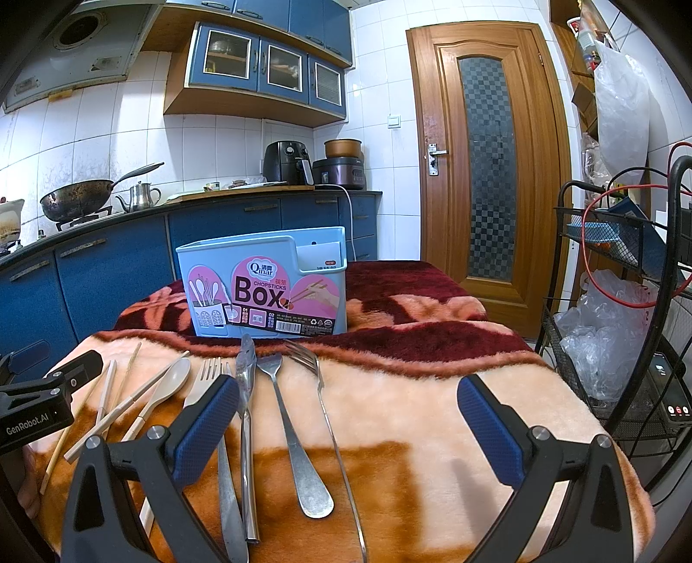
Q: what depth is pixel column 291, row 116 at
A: roughly 131.0 cm
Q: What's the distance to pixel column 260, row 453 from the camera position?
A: roughly 13.5 cm
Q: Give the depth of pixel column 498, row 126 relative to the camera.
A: roughly 97.4 cm
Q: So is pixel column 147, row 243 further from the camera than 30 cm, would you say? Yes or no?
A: yes
